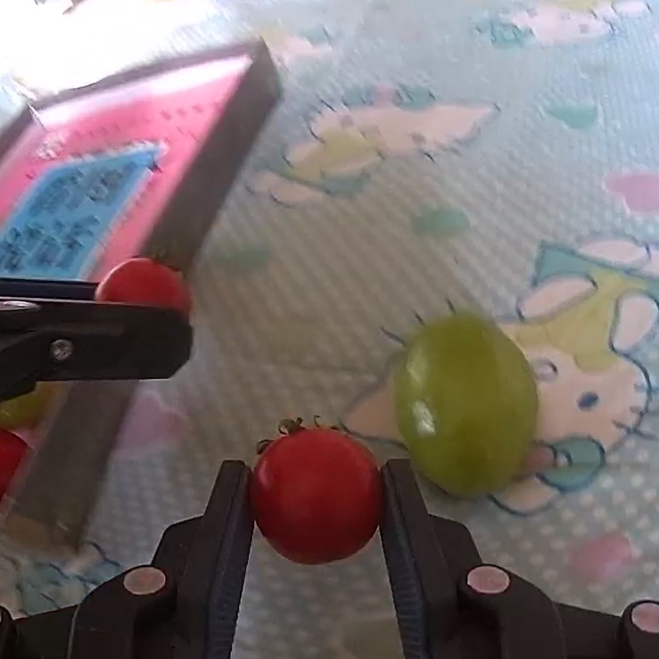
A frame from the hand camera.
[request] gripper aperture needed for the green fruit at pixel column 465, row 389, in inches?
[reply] 1.6 in wide.
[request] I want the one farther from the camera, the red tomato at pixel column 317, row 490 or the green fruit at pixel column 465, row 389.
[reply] The green fruit is further.
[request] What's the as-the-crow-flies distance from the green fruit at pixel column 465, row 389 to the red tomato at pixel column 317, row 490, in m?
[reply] About 0.058 m, straight-line.
